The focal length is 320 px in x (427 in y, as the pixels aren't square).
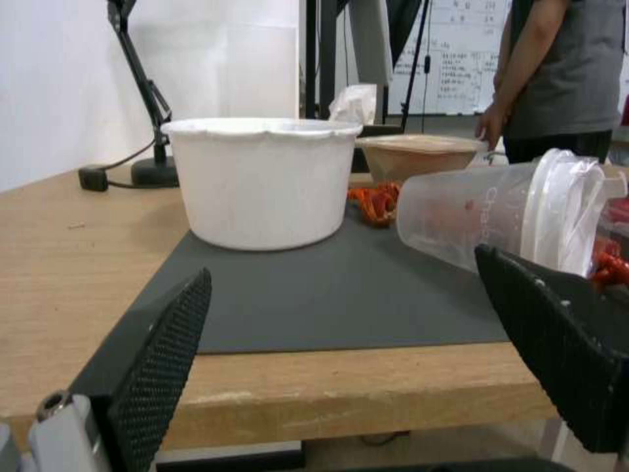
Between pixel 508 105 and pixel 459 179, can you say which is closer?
pixel 459 179

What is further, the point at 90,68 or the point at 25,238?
the point at 90,68

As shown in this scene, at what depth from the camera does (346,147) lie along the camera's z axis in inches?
13.21

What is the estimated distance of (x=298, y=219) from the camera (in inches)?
12.66

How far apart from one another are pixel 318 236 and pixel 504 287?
250 mm

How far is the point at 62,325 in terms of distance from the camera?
214mm

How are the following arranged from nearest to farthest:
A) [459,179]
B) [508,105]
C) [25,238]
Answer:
1. [459,179]
2. [25,238]
3. [508,105]

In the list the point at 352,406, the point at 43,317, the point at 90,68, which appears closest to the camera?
the point at 352,406

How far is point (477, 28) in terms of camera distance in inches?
100.05

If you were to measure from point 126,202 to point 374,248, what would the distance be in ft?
1.244

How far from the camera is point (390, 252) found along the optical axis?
33.1 cm

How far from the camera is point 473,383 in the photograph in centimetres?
17.9

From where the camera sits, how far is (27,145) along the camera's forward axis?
73.5 centimetres

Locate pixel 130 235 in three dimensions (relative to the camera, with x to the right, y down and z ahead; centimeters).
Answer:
(-21.7, -0.3, 36.7)

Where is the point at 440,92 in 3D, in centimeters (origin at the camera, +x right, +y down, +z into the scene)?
(103.6, -91.7, 265.0)

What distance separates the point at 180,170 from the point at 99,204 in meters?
0.235

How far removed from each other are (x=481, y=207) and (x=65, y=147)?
898 millimetres

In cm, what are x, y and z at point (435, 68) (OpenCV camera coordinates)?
(97.4, -104.6, 259.9)

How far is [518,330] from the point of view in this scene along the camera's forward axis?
0.098 m

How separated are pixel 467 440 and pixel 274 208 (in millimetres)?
1185

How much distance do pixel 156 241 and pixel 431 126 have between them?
273.3 cm

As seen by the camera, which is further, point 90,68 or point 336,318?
point 90,68

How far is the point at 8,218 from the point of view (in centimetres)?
40.1
